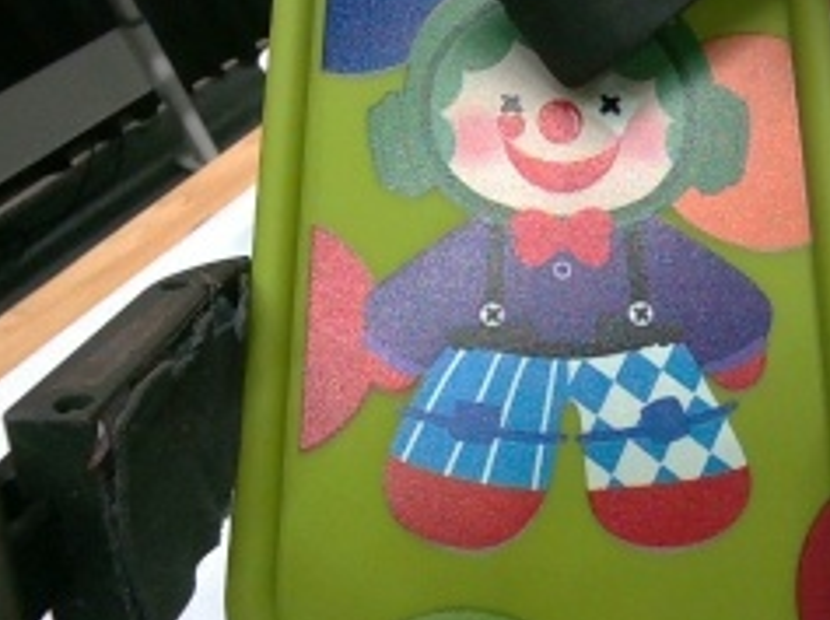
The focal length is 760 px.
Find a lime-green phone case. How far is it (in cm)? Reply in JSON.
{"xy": [558, 513], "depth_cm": 8.0}
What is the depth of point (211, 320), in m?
0.08
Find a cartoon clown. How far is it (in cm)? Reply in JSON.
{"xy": [569, 306], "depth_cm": 8.6}
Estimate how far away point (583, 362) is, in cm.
8.4
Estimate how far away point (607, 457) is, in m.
0.08
